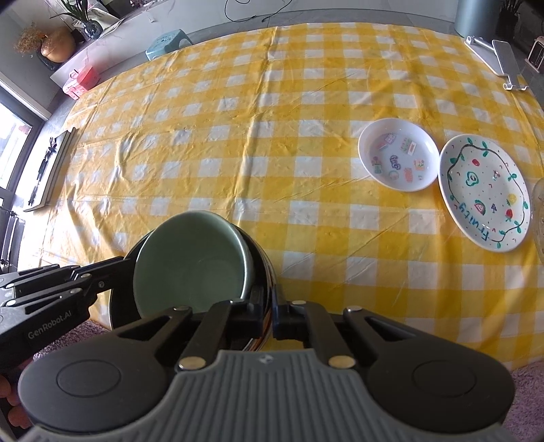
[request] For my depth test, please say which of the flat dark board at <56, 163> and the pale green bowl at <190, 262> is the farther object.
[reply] flat dark board
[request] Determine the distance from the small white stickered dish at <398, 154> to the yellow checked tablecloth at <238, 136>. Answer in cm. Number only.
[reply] 20.2
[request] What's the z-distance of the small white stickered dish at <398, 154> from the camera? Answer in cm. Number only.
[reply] 25.4
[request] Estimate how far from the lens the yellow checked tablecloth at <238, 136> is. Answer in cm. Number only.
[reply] 32.0
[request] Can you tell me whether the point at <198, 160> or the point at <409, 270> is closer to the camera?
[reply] point at <409, 270>
